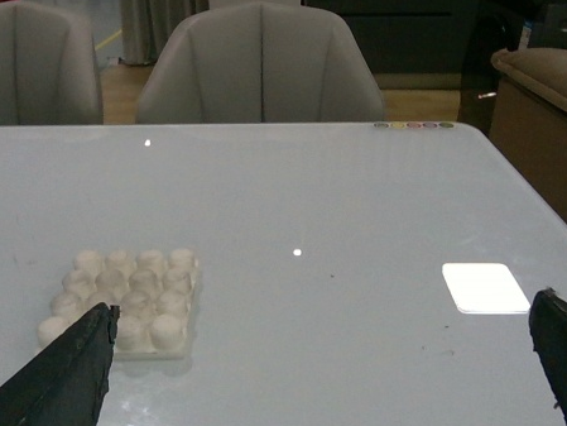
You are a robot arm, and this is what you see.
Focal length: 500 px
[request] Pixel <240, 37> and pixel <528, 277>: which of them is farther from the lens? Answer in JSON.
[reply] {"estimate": "pixel <240, 37>"}
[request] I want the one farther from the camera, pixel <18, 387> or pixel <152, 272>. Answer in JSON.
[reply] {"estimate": "pixel <152, 272>"}
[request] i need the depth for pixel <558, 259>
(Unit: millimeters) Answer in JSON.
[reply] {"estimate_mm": 566}
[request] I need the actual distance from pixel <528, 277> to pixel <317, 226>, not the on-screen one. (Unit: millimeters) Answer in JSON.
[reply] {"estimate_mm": 234}
